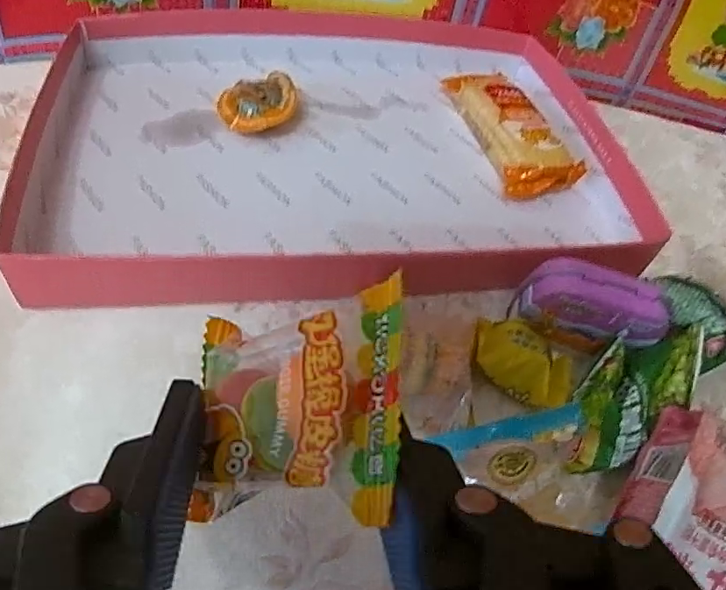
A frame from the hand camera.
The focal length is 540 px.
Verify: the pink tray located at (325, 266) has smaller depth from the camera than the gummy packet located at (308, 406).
No.
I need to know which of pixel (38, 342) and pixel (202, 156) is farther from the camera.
Pixel (202, 156).
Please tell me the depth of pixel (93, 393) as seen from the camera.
Approximately 162 millimetres.
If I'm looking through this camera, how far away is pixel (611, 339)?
Approximately 186 millimetres.
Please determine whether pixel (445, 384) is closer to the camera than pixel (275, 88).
Yes.
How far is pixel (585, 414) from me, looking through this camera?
Approximately 172 millimetres.
